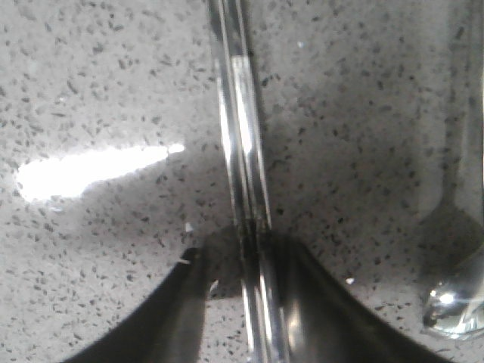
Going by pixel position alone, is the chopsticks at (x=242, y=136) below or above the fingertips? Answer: above
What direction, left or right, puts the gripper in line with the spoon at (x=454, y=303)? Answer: right
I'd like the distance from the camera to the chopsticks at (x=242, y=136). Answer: about 4.5 inches
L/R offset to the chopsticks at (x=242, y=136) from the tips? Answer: left: 0.1 inches
